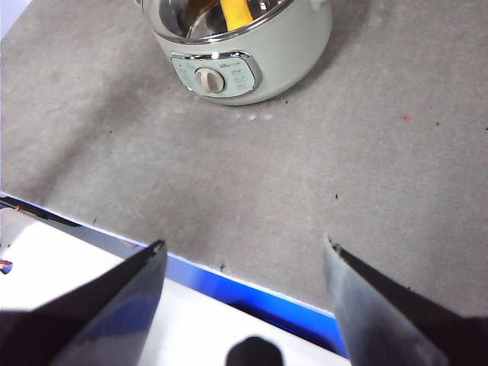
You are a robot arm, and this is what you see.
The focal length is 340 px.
Q1. Does the hand's line of travel pass the knob at a distance of 3 cm or less?
A1. No.

Q2. Would moving the gripper 10 cm in its pointing direction leave it still before the knob?
A2. Yes.

